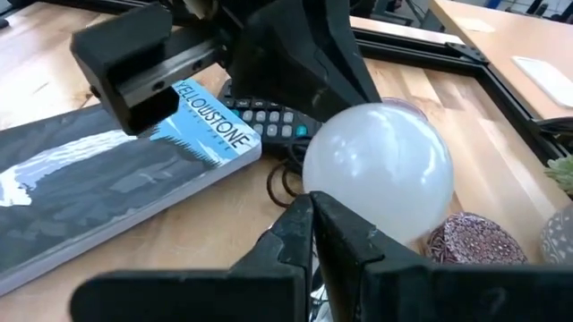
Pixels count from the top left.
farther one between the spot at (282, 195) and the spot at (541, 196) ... The spot at (541, 196).
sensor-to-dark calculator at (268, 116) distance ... 30 cm.
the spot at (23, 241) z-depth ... 18 cm.
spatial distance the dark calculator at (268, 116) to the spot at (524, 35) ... 80 cm.
